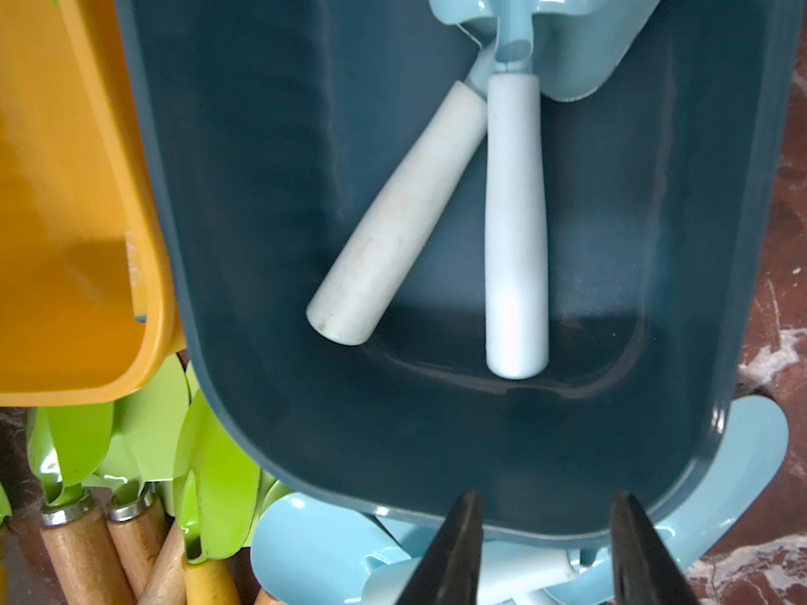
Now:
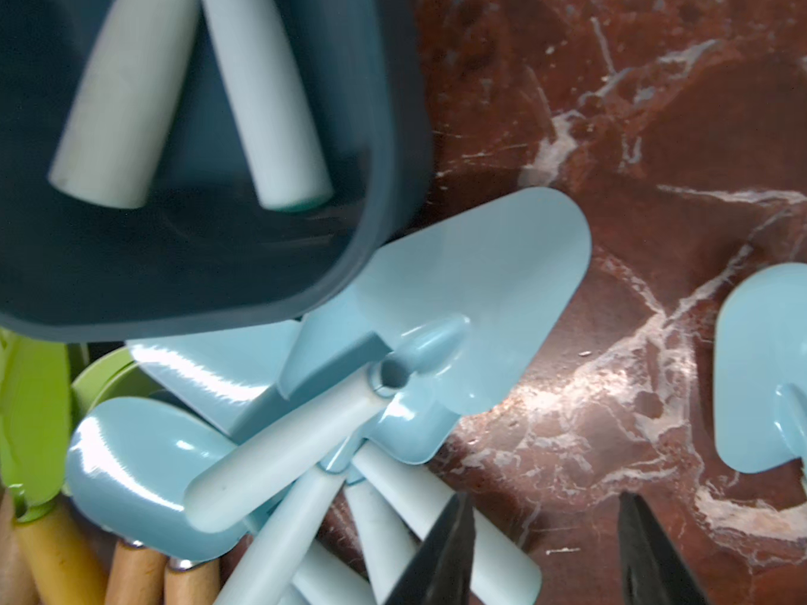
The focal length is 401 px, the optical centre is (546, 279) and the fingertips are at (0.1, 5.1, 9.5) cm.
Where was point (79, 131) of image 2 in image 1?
[346, 283]
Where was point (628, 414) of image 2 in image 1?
[778, 599]
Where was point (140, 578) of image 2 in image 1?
out of view
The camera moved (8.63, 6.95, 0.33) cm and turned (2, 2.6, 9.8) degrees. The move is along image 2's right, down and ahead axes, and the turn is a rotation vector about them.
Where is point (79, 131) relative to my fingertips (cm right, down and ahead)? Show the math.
Same point in image 1: (346, 283)
Lens distortion: small
With the camera's turn undone = (346, 283) rotated by (-2, -2.6, -9.8) degrees = (327, 334)
Parallax in x = 327 − 79 = 248 px
Pixels from centre = 327 − 546 = -219 px
Depth = (focal length × move right − pixels from centre × move ahead) ÷ parallax = (401 × 8.63 − (-219) × 0.33) ÷ 248 = (3460.63 − (-72.27)) ÷ 248 = 3532.9 ÷ 248 = 14.2 cm
Right of the camera ≈ -16.6 cm
Down from the camera ≈ -4.9 cm
Offset = (right, down, depth) − fingertips = (-16.6, -4.9, 14.2) − (0.1, 5.1, 9.5) = (-16.7, -10.0, 4.7) cm
Is that point where the fingertips would close? no
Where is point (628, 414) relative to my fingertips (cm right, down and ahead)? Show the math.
Same point in image 1: (778, 599)
Lens distortion: small
With the camera's turn undone = (778, 599) rotated by (-2, -2.6, -9.8) degrees = (812, 570)
Parallax in x = 812 − 628 = 184 px
Pixels from centre = 812 − 546 = 266 px
Depth = (focal length × move right − pixels from centre × move ahead) ÷ parallax = (401 × 8.63 − 266 × 0.33) ÷ 184 = (3460.63 − 87.78) ÷ 184 = 3372.85 ÷ 184 = 18.3 cm
Right of the camera ≈ 3.8 cm
Down from the camera ≈ 5.7 cm
Offset = (right, down, depth) − fingertips = (3.8, 5.7, 18.3) − (0.1, 5.1, 9.5) = (3.7, 0.6, 8.8) cm
Is that point where the fingertips would close? no
